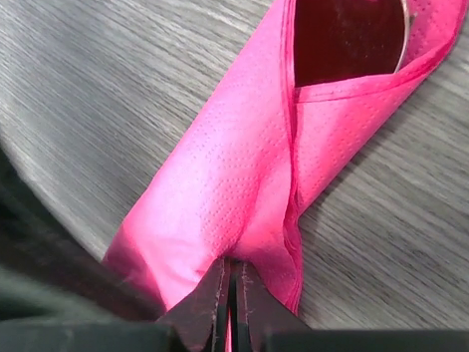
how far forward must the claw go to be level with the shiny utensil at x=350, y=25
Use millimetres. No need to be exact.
27
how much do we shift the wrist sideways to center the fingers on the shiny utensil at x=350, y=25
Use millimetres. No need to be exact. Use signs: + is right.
+32
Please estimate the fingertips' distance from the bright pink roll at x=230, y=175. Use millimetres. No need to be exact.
43
